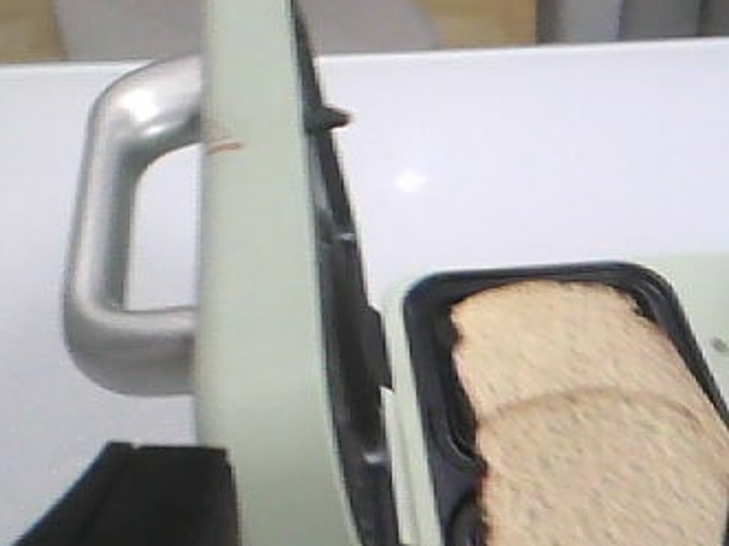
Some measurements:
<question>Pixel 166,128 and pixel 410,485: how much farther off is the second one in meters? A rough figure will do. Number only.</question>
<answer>0.14</answer>
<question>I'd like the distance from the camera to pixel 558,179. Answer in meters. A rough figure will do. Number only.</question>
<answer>0.74</answer>
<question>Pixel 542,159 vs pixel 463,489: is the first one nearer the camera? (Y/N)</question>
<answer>N</answer>
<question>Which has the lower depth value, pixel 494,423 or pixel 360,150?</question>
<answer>pixel 494,423</answer>
